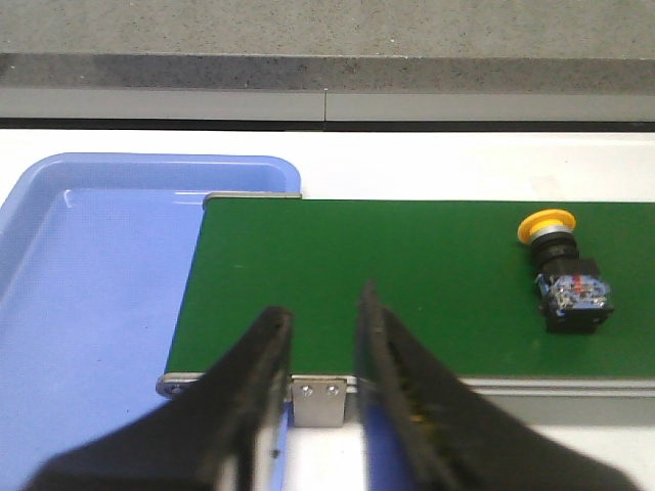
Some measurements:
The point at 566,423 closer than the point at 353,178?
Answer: Yep.
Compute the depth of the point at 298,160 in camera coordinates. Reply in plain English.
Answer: 54.8 cm or so.
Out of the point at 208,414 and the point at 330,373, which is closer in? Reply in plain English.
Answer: Closer: the point at 208,414
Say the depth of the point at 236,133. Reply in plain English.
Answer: Looks like 57.6 cm.
